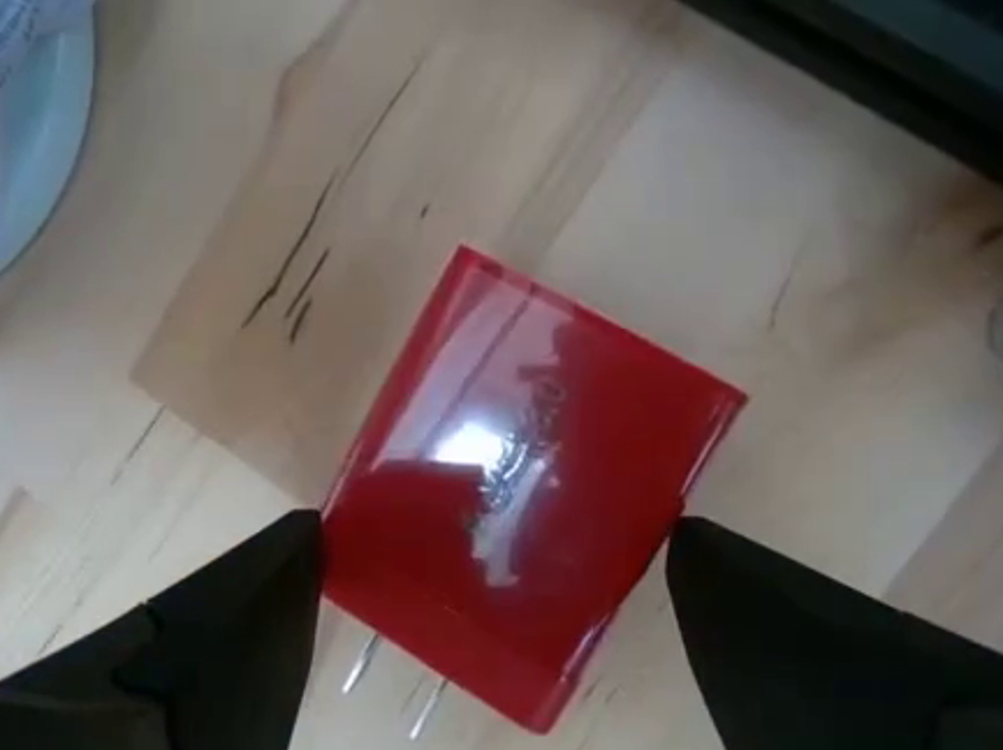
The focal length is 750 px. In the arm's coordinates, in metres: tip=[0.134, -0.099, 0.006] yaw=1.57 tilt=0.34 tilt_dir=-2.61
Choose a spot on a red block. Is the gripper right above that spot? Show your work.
Red block: at (531, 496)
Spot straight below the gripper: (499, 543)
Gap right in the picture ≈ 0.005 m
Gap up in the picture ≈ 0.008 m
Picture right, in the arm's axes = (cos(yaw), sin(yaw)) = (cos(1.57), sin(1.57)) = (0.001, 1.000)
Picture up, in the arm's axes = (-sin(yaw), cos(yaw)) = (-1.000, 0.001)
Move = gap right * picture right + gap up * picture up = 0.005 * (0.001, 1.000) + 0.008 * (-1.000, 0.001) = (-0.008, 0.005) m
Goal = tip + move = (0.134, -0.099) + (-0.008, 0.005) = (0.126, -0.094) m
Distance to move = sqrt((-0.008)^2 + 0.005^2) = 0.009 m
Lined up (within 0.02 m)? 0.009 < 0.02, so yes
